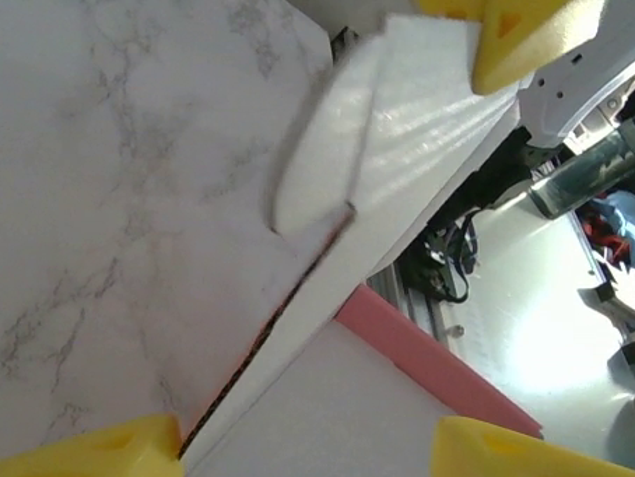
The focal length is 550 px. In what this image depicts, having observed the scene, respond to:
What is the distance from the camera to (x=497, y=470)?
7.0 centimetres

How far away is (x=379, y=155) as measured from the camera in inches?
3.24

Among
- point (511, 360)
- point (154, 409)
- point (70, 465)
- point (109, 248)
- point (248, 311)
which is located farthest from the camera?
point (511, 360)

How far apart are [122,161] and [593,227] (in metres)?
1.346

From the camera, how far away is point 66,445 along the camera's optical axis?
0.248 ft

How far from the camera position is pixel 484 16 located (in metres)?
0.131

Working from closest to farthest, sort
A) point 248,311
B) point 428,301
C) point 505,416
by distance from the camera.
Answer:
point 248,311 < point 505,416 < point 428,301

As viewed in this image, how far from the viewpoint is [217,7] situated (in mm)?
537

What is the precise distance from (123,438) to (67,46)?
0.356 meters

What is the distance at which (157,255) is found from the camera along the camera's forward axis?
1.055ft

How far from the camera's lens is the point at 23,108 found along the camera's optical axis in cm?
31.4

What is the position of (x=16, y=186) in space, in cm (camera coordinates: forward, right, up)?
(28.3, -15.8, 2.7)

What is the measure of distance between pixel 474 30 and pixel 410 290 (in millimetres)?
383

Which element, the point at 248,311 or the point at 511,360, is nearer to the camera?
the point at 248,311

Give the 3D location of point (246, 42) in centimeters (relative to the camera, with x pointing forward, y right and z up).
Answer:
(54.0, -6.9, 18.9)

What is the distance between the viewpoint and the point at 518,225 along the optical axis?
80.5cm

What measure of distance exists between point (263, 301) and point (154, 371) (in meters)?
0.099

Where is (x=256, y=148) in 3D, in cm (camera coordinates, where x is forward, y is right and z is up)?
(45.3, -5.0, 7.3)

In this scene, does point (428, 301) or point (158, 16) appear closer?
point (158, 16)

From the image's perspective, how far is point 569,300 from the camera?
0.785 meters

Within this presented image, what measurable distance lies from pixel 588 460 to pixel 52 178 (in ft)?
0.983

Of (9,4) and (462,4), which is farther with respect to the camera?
(9,4)

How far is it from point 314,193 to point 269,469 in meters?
0.260
